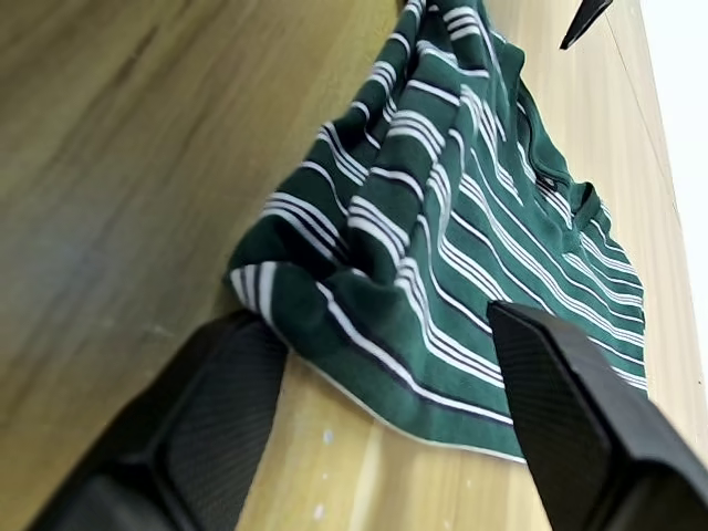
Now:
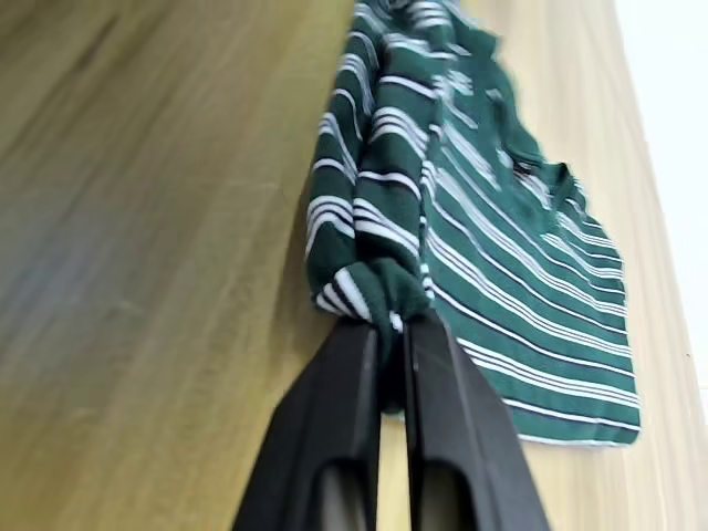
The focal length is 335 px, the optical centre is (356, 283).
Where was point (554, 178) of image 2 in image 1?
[579, 198]
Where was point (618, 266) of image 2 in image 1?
[639, 293]
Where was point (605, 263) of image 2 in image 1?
[626, 290]
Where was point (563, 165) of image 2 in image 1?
[589, 184]
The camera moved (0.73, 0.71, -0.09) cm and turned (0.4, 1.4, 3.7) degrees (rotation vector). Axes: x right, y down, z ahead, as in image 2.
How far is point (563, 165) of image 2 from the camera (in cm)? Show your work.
Match in image 1: (589, 184)
Lens distortion: small
Without the rotation = (589, 184) rotated by (-0.4, -1.4, -3.7) degrees = (570, 174)
Disparity in y = 174 − 165 = 9 px, too small to triangulate
Depth ≈ 30.2 cm
